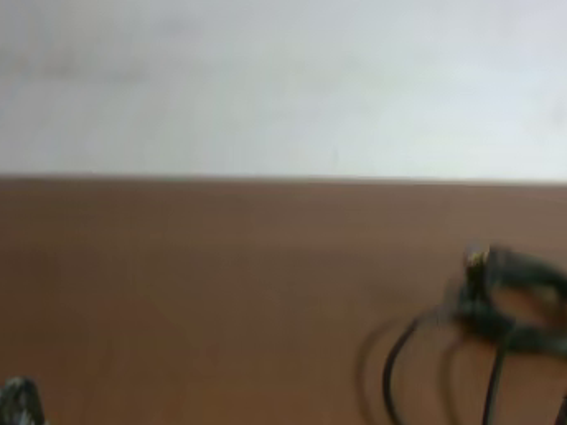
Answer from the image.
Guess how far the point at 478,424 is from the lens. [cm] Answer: 34.6 cm.
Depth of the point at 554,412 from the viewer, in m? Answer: 0.357 m.
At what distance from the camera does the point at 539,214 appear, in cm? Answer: 60.7 cm.
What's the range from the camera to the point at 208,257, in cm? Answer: 49.7 cm.
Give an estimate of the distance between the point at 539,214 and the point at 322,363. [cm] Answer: 36.4 cm.
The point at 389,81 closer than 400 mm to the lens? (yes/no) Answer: No.
